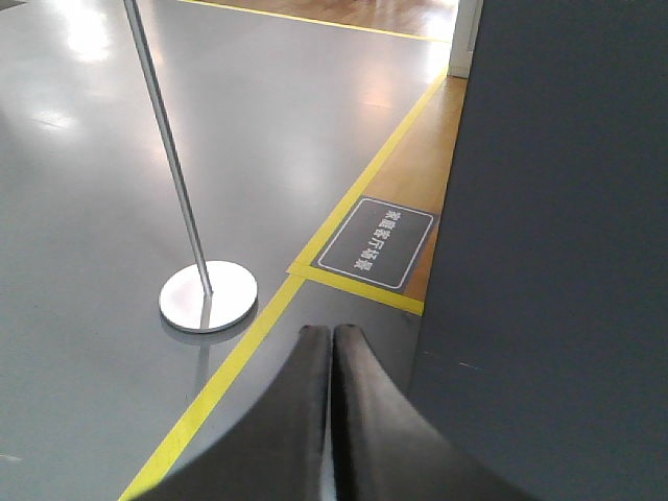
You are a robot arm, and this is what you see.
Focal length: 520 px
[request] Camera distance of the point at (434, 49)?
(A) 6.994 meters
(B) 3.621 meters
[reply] B
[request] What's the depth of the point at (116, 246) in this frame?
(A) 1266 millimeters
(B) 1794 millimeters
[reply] B
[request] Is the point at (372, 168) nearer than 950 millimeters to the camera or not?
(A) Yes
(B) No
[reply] B
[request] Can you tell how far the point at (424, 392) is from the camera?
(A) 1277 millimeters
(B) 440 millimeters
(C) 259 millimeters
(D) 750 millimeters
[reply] D
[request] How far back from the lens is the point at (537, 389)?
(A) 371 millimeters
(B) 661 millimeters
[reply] B
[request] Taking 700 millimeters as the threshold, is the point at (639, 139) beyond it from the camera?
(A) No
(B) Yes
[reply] A
